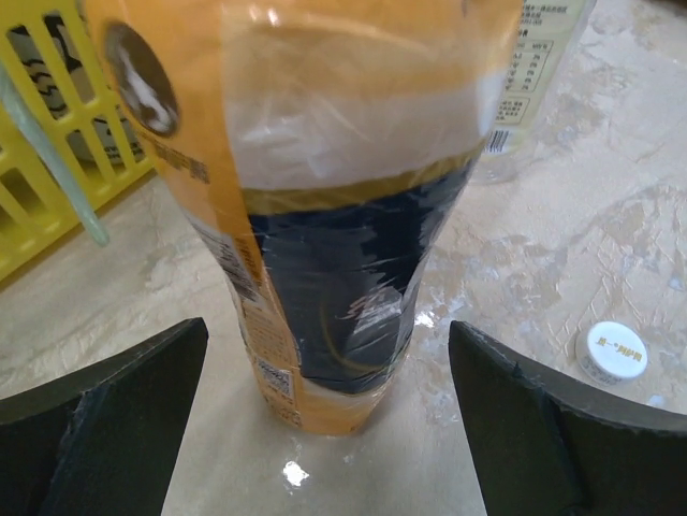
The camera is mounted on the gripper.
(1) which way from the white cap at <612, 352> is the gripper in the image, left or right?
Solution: left
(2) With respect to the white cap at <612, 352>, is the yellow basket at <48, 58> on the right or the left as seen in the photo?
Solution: left
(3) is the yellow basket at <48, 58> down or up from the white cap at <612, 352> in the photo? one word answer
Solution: up
